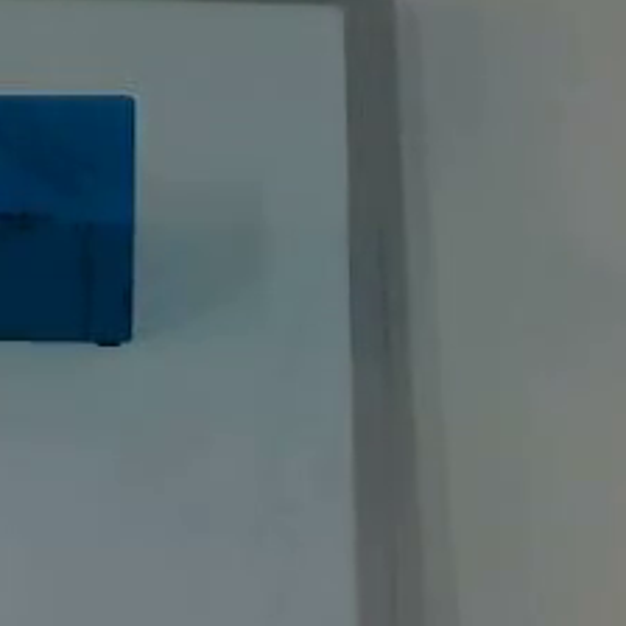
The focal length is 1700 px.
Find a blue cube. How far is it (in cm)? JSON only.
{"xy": [48, 160], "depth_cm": 46.0}
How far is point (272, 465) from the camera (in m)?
0.454
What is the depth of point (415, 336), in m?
0.485
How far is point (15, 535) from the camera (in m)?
0.443
